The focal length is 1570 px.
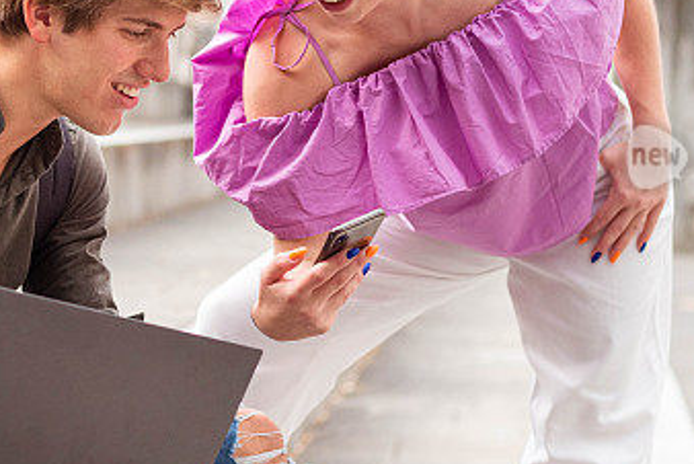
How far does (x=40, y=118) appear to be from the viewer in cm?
214

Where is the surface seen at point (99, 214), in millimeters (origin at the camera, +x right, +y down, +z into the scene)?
(-384, -27, 2420)

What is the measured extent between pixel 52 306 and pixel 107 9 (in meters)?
0.45

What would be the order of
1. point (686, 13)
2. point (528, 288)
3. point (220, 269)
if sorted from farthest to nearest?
1. point (686, 13)
2. point (220, 269)
3. point (528, 288)

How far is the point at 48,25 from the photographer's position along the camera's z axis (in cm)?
206

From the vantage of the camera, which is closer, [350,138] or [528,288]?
[350,138]

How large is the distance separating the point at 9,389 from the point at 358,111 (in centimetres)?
79

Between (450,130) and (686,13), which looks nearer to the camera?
(450,130)

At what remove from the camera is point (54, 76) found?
208 centimetres

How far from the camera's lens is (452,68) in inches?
92.9

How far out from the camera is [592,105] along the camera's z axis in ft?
8.53

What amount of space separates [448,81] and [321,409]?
3694mm

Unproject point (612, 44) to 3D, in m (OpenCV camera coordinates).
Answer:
(0.42, -0.30, 2.49)

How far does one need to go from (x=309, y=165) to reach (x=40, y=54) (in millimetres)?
469

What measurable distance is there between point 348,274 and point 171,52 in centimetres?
46

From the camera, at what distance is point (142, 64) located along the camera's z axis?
2.09 metres

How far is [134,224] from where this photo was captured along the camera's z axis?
8.20 meters

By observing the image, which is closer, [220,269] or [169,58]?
[169,58]

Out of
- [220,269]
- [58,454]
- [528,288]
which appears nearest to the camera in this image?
[58,454]

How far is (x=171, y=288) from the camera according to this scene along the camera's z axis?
5736 millimetres

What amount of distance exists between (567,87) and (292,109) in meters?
0.42

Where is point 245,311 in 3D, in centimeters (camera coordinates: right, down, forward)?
(-17, 13, 262)

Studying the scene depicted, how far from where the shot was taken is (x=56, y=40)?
2.06 m
